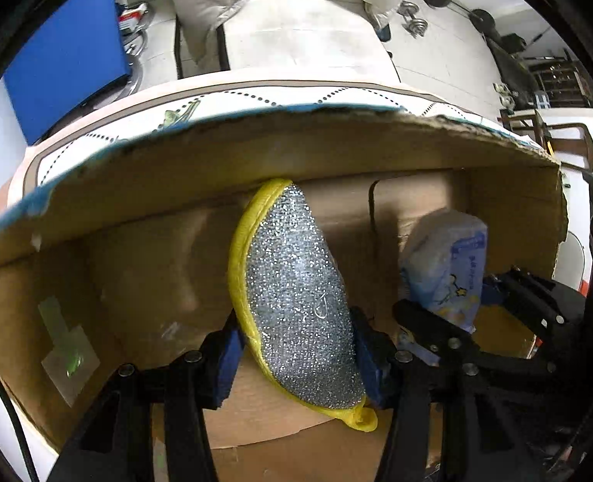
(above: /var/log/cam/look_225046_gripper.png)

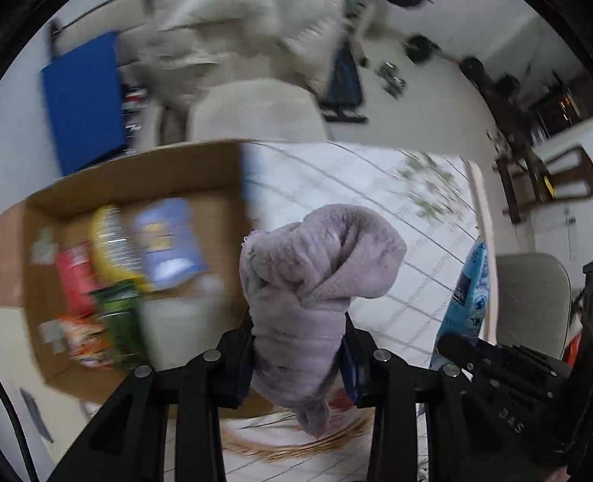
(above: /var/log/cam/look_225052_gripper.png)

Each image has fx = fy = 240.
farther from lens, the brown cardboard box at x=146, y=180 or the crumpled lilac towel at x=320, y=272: The brown cardboard box.
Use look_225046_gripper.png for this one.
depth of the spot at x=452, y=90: 37.8 inches.
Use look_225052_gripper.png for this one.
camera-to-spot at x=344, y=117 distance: 44.1 inches.
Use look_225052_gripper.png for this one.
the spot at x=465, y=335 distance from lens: 5.3 inches.
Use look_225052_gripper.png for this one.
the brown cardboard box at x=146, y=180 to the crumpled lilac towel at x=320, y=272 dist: 9.3 inches.
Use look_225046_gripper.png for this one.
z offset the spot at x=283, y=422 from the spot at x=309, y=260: 3.2 inches.
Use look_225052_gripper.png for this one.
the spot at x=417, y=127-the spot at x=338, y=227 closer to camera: The spot at x=338, y=227.
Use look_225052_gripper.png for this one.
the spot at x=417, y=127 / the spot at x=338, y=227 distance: 60.4 inches.
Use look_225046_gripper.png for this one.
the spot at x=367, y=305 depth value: 6.9 inches.
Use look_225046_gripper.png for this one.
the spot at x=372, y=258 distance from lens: 6.6 inches.
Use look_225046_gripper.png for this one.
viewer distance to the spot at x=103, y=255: 4.5 inches.
